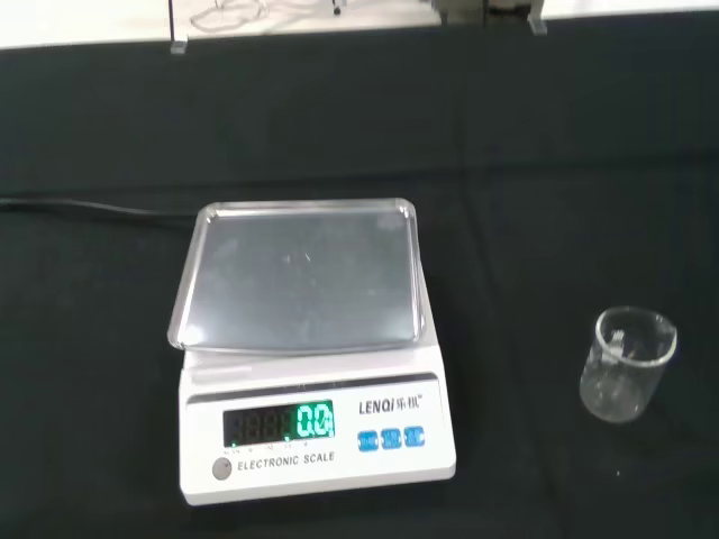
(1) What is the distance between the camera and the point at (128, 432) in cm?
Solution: Roughly 51.4 centimeters.
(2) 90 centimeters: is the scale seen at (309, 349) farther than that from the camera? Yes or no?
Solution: No.
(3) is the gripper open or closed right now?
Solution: can't tell, no gripper in view
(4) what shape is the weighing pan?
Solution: It's roughly rectangular with rounded corners.
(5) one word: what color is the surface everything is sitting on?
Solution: Black
